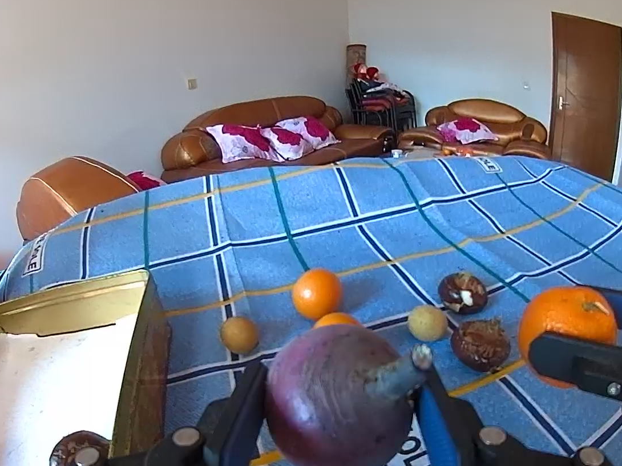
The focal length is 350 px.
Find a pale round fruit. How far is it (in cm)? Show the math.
Location: (427, 323)
Edge pixels: (407, 326), (447, 321)
Apparent size = sqrt((447 - 407)^2 + (326 - 321)^2) = 40 px
Physical size ≈ 2.8 cm
Depth = focal length * physical size / apparent size = 350 * 2.8 / 40 = 24.5 cm
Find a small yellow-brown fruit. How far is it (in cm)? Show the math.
Location: (239, 335)
Edge pixels: (219, 335), (259, 335)
Apparent size = 259 - 219 = 40 px
Physical size ≈ 2.7 cm
Depth = focal length * physical size / apparent size = 350 * 2.7 / 40 = 23.6 cm
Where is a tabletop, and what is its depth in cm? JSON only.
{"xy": [549, 211], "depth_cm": 40.1}
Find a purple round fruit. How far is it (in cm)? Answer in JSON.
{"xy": [341, 399], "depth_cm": 9.1}
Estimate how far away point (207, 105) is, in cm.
253.3
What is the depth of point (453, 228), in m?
0.38
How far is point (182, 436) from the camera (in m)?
0.07
